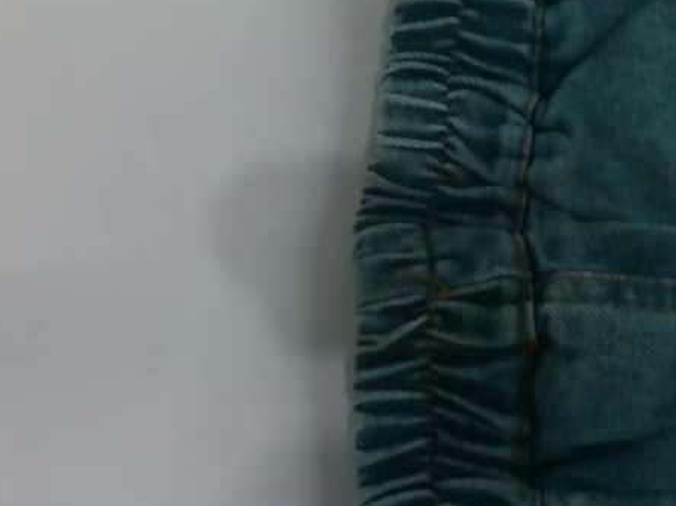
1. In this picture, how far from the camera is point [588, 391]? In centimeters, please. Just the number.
25.3
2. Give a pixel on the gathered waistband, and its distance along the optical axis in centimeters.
[453, 373], 25.9 cm
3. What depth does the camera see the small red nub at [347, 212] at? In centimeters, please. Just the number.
No small red nub visible
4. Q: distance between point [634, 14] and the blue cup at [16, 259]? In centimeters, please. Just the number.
Not in this picture
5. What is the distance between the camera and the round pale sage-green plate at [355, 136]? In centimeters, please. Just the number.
No round pale sage-green plate visible
